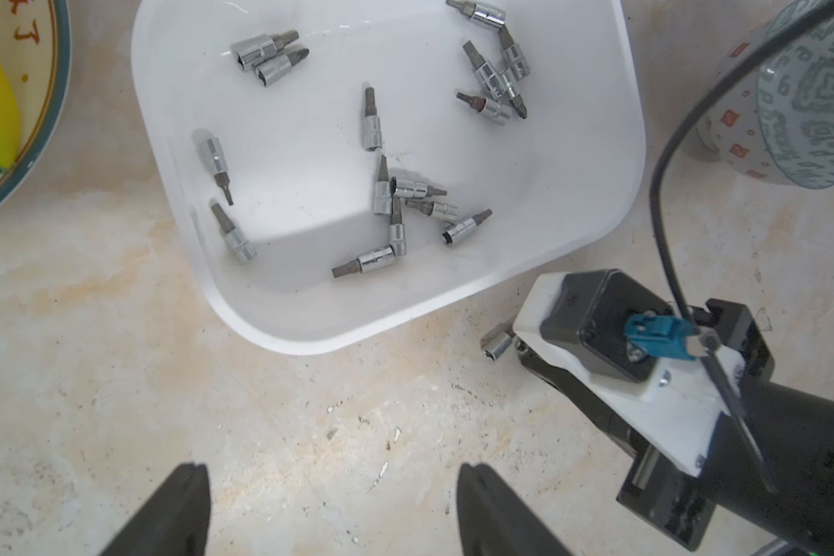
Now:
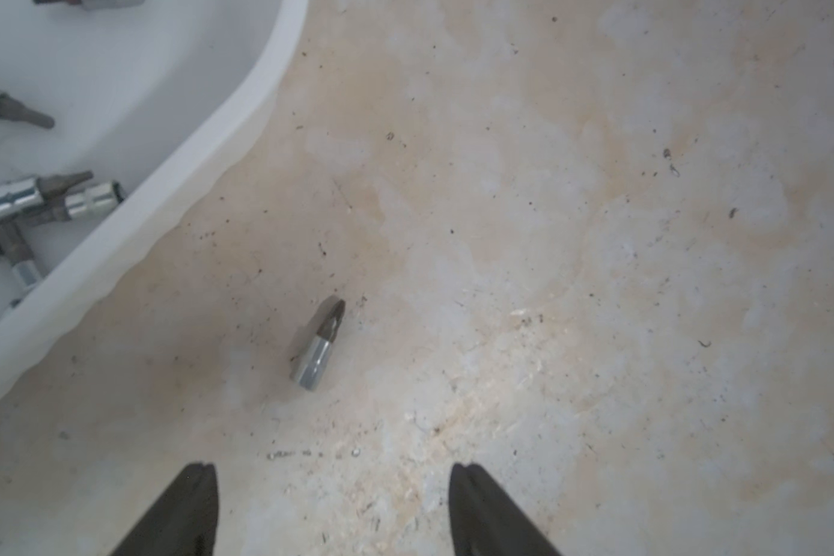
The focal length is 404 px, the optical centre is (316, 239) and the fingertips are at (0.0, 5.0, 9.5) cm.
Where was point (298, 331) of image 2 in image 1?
[495, 326]
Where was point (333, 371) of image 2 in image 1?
[498, 356]
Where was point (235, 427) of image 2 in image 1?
[443, 361]
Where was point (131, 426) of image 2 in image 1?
[397, 333]
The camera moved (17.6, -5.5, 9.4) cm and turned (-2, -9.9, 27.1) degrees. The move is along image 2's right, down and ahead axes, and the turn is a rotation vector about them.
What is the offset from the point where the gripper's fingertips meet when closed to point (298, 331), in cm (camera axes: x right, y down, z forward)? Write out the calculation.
In image 1: (495, 326)
Lens distortion: small
With the camera's turn undone = (495, 326) rotated by (2, 9.9, -27.1) degrees = (603, 203)
Disparity in x = 603 − 298 = 305 px
Pixels from centre = 603 − 316 = 287 px
Depth = (focal length × move right − pixels from centre × move ahead) ÷ disparity = (404 × 17.6 − 287 × 9.4) ÷ 305 = (7110.4 − 2697.8) ÷ 305 = 4412.6 ÷ 305 = 14.5 cm
Right of the camera ≈ -0.7 cm
Down from the camera ≈ 3.1 cm
From the fingertips = (right, down, depth) − fingertips = (-0.7, 3.1, 14.5) − (0.0, 5.0, 9.5) = (-0.7, -1.9, 5.0) cm
Is that point where the fingertips would close? no
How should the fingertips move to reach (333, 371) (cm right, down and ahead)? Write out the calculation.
In image 1: (498, 356)
Lens distortion: small
With the camera's turn undone = (498, 356) rotated by (2, 9.9, -27.1) degrees = (622, 231)
Disparity in x = 622 − 333 = 289 px
Pixels from centre = 622 − 316 = 306 px
Depth = (focal length × move right − pixels from centre × move ahead) ÷ disparity = (404 × 17.6 − 306 × 9.4) ÷ 289 = (7110.4 − 2876.4) ÷ 289 = 4234 ÷ 289 = 14.7 cm
Right of the camera ≈ 0.6 cm
Down from the camera ≈ 4.5 cm
From the fingertips = (right, down, depth) − fingertips = (0.6, 4.5, 14.7) − (0.0, 5.0, 9.5) = (0.6, -0.5, 5.2) cm
Is that point where the fingertips would close? no
